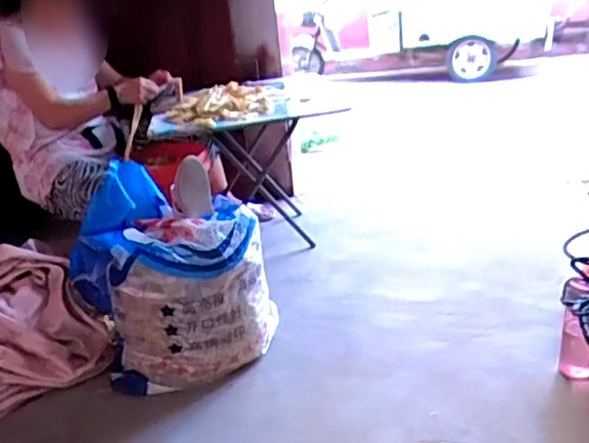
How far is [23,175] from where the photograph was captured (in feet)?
6.077

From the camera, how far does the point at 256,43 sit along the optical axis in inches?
87.42

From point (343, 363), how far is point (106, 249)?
0.595 meters

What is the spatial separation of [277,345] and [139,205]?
475mm

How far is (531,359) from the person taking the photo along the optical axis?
4.333ft

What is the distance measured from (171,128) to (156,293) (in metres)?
0.591

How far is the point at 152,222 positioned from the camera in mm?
1318

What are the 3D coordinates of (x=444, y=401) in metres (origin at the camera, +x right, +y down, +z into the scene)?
(0.320, 0.383, 1.223)

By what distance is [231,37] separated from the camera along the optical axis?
2013 millimetres

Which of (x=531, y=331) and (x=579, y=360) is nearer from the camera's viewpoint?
(x=579, y=360)

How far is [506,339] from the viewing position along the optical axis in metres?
1.389

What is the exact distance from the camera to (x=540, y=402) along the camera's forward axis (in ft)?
4.021

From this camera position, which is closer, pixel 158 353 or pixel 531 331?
pixel 158 353

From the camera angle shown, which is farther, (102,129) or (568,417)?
(102,129)

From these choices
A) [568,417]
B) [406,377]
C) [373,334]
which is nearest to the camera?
[568,417]

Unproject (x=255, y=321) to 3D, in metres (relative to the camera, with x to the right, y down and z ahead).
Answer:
(-0.092, 0.233, 1.335)

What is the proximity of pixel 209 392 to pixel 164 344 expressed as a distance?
15.3 cm

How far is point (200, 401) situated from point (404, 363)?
1.559 feet

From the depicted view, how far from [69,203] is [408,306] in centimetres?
105.2

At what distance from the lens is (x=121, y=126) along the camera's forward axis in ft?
6.583

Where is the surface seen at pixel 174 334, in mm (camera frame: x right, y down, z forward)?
(-261, 245, 1250)

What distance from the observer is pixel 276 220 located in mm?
2043

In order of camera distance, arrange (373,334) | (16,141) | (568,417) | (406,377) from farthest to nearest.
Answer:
(16,141), (373,334), (406,377), (568,417)
